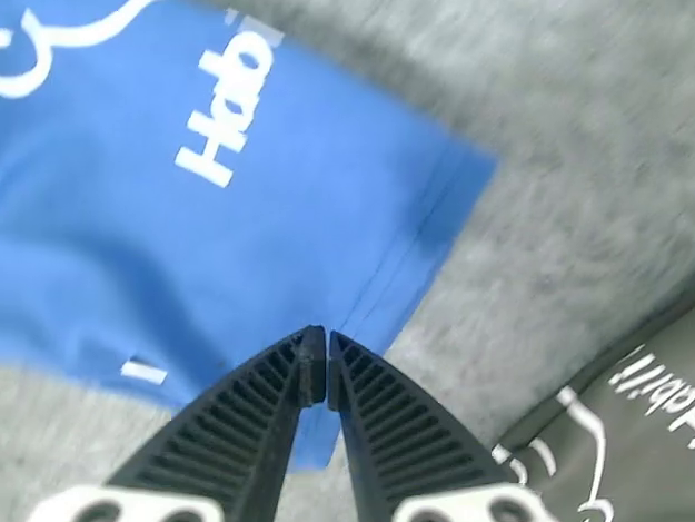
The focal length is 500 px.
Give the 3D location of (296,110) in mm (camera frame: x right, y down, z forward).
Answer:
(-18, -53, 178)

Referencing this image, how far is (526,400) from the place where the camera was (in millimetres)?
219

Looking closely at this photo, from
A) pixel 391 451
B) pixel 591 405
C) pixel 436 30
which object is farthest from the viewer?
pixel 591 405

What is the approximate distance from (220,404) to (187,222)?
10.9 cm

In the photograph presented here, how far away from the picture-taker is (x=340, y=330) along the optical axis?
206 mm

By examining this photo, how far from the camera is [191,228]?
0.19 metres

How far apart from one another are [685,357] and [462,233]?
0.10 meters

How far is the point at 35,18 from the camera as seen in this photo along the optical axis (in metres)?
0.17

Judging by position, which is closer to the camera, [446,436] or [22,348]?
[446,436]

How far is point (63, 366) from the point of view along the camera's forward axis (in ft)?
0.68

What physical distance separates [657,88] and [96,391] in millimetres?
252

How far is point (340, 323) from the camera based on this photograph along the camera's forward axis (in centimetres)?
20.5

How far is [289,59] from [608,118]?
116 mm

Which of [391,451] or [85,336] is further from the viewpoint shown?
[85,336]

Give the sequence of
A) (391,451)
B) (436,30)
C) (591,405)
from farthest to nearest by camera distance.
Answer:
1. (591,405)
2. (436,30)
3. (391,451)

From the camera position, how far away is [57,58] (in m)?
0.17

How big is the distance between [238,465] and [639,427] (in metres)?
0.18

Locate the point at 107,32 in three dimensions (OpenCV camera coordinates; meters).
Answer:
(-0.081, -0.077, 0.172)

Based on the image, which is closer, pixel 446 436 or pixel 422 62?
pixel 446 436

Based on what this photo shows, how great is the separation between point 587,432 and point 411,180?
0.12 metres

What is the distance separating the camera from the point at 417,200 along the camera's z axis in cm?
18.9

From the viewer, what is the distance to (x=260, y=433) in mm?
94

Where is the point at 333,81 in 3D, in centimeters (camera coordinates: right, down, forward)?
(-0.5, -6.2, 17.4)
